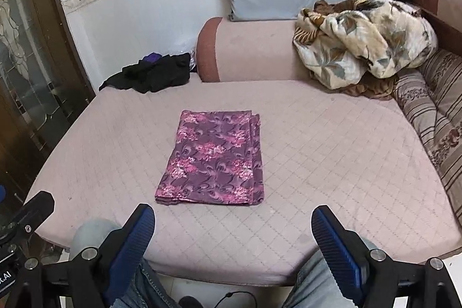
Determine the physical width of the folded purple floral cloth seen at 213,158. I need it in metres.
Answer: Approximately 0.232 m
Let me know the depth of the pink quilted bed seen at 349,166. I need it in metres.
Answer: Approximately 0.525 m
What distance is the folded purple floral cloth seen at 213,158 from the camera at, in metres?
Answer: Approximately 0.567 m
